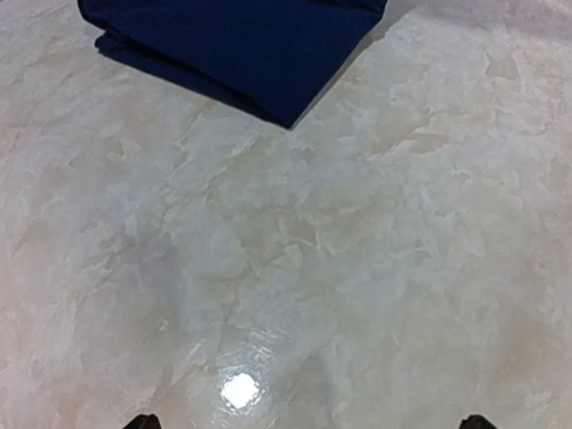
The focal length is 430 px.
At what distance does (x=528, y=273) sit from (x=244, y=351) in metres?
0.151

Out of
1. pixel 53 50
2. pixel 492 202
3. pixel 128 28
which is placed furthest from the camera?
pixel 53 50

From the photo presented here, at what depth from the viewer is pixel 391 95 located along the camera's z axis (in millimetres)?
266

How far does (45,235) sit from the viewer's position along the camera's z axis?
224 mm

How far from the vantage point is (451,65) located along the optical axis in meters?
0.282

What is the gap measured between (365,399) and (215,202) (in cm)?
12.7

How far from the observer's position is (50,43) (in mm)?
329

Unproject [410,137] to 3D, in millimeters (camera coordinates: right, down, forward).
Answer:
(75, -47, 247)

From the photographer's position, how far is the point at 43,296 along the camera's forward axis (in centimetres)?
20.4

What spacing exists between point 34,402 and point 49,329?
0.128 feet

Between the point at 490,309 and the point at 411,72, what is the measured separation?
0.565 feet

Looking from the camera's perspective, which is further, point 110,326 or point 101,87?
point 101,87

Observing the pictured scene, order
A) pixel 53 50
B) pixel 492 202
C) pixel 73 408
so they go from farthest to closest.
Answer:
1. pixel 53 50
2. pixel 492 202
3. pixel 73 408

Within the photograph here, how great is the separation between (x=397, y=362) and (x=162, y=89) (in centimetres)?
22.8

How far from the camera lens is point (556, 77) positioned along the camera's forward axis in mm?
277

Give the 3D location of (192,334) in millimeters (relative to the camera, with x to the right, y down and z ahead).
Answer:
(-44, 56, 191)

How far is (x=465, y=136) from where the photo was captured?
0.808 ft

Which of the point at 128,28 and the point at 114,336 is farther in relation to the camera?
the point at 128,28

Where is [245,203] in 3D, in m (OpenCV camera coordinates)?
(-0.022, -0.006, 0.227)

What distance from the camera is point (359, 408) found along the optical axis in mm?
170

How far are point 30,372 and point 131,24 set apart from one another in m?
0.244

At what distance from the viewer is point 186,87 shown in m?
0.279

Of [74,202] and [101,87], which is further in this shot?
[101,87]
